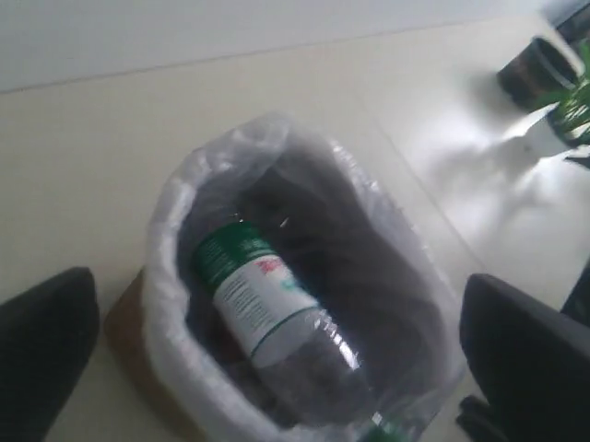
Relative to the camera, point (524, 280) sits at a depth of 598 millimetres.
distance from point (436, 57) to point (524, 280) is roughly 397 millimetres
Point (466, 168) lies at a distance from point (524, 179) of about 133 millimetres.
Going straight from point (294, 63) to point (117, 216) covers 315 millimetres.
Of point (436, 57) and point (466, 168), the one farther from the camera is point (436, 57).
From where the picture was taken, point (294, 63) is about 596 millimetres away.
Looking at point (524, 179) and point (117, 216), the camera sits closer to point (117, 216).
